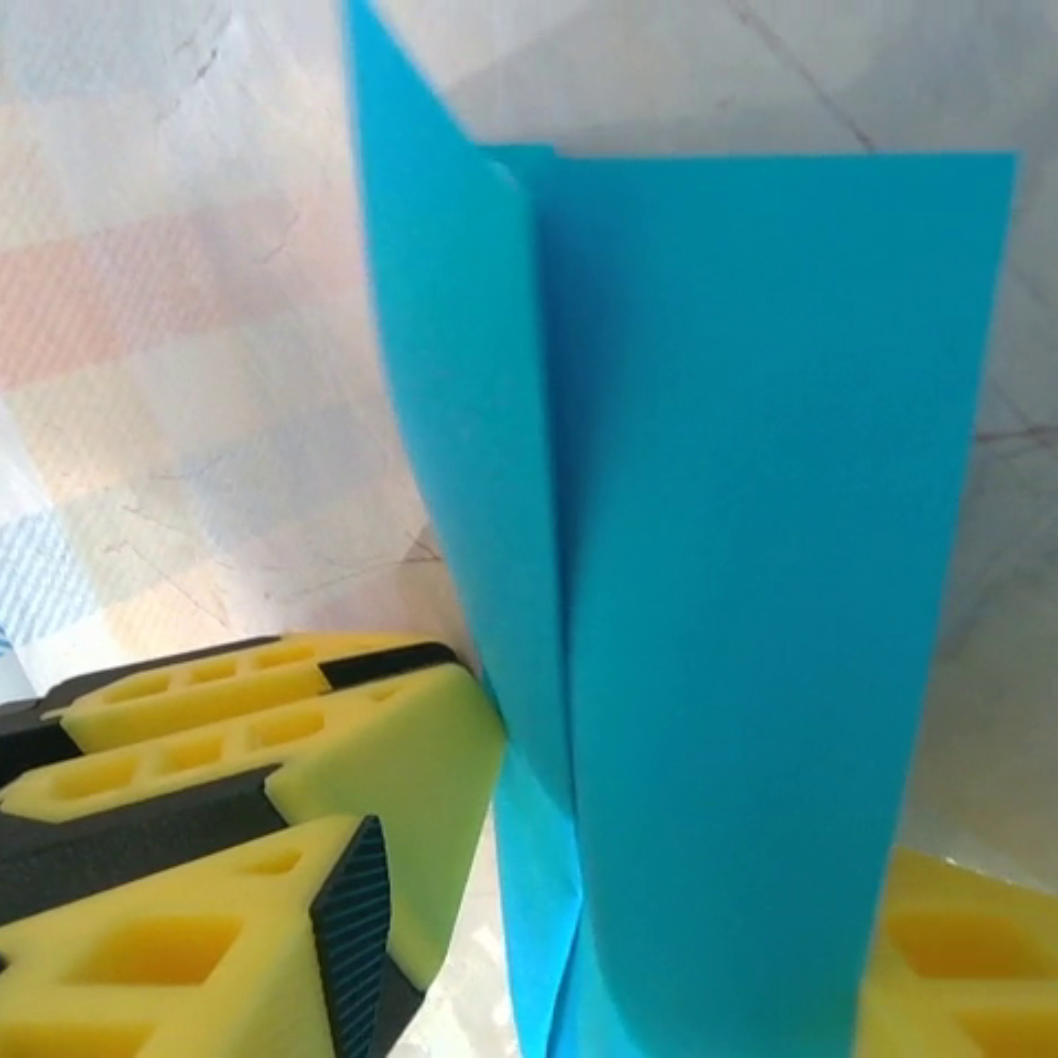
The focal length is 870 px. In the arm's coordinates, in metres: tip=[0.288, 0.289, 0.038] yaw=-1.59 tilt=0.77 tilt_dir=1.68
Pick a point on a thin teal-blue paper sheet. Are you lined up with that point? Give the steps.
Thin teal-blue paper sheet: at (682, 375)
Where the gripper would land if lowered straight down: (638, 786)
Gap right in the image ~ -0.001 m
Gap up in the image ~ 0.049 m
Image right, in the arm's axes = (cos(yaw), sin(yaw)) = (cos(-1.59), sin(-1.59)) = (-0.019, -1.000)
Image up, in the arm's axes = (-sin(yaw), cos(yaw)) = (1.000, -0.019)
Move = gap right * image right + gap up * image up = -0.001 * (-0.019, -1.000) + 0.049 * (1.000, -0.019) = (0.049, 0.000) m
Target = tip + move = (0.288, 0.289) + (0.049, 0.000) = (0.337, 0.289) m
Distance to move = sqrt(0.049**2 + 0.000**2) = 0.049 m
Lined up (within 0.02 m)? 0.049 >= 0.02, so no
